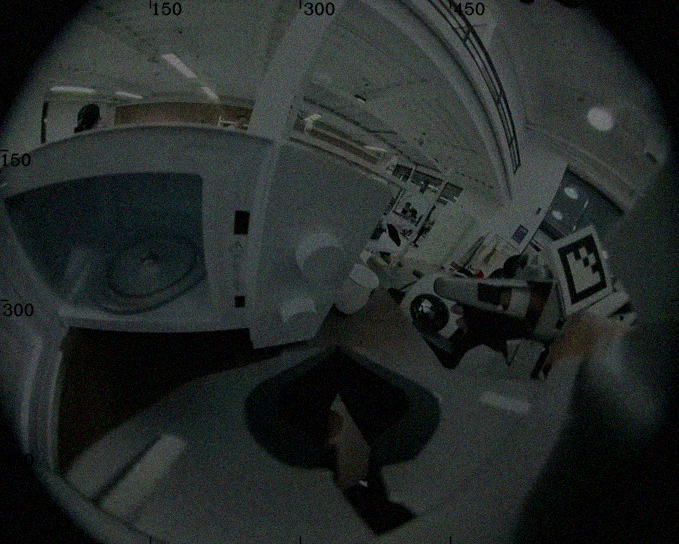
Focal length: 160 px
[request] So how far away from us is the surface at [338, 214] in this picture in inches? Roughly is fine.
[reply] Around 5 in
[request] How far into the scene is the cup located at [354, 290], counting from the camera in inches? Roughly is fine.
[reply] Around 11 in
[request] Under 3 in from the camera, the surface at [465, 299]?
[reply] No
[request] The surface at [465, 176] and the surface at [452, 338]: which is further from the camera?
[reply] The surface at [465, 176]
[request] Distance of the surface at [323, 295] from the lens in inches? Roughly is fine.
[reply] Around 7 in
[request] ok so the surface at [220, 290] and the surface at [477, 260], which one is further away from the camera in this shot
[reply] The surface at [477, 260]
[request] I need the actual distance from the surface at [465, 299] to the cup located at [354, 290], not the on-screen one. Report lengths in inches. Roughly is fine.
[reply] Around 7 in
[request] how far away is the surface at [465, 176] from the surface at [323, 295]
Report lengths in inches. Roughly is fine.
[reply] Around 232 in
